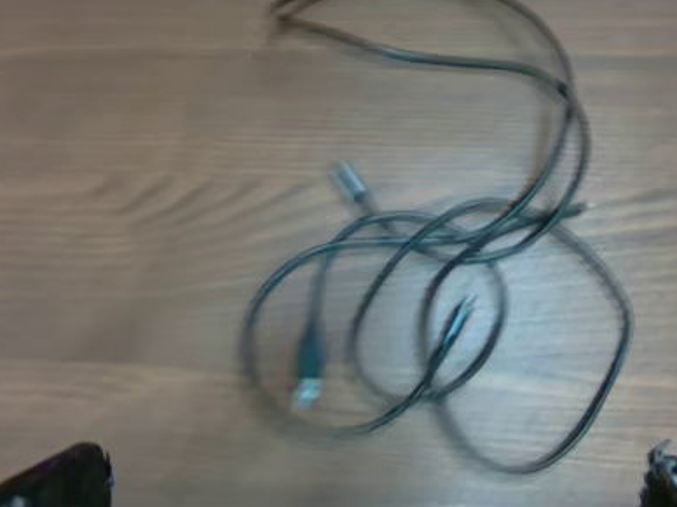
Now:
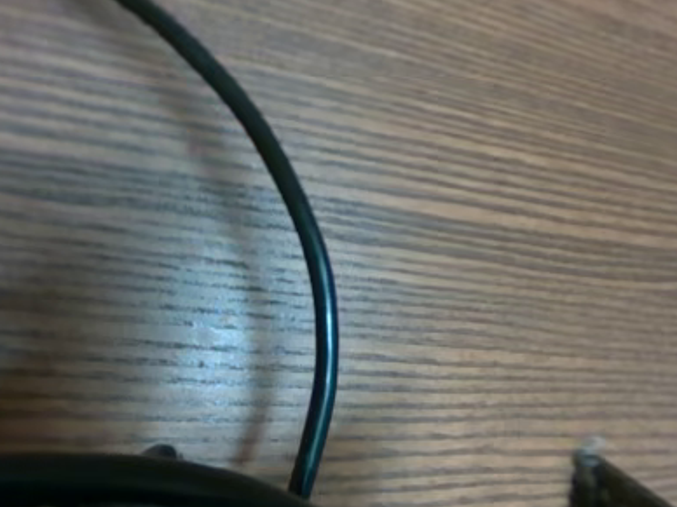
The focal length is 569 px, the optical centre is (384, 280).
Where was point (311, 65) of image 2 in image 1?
[561, 8]
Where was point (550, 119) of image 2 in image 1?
out of view
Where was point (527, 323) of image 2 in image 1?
[676, 103]
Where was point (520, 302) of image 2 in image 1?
[672, 94]
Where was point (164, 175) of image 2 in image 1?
[510, 59]
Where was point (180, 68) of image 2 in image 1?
[511, 20]
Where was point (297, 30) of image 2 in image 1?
out of view
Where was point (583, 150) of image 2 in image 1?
out of view
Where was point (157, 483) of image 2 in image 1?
on the gripper
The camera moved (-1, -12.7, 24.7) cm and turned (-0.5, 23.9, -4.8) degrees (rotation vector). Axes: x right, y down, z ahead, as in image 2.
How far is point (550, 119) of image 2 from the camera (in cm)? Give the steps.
In image 1: out of view, so can't triangulate
Depth by eye ≈ 19.5 cm
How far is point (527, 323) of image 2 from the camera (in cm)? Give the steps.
In image 1: (676, 103)
Lens distortion: small
Without the rotation = (676, 103) rotated by (0.5, -23.9, 4.8) degrees = (429, 131)
Parallax in y = 131 - 323 = -192 px
Pixels from centre = 131 - 280 = -149 px
Depth = (focal length × move down - pixels from centre × move ahead) / parallax = (569 × (-12.7) - (-149) × 24.7) / (-192) = (-7226.3 - (-3680.3)) / (-192) = -3546 / (-192) = 18.5 cm
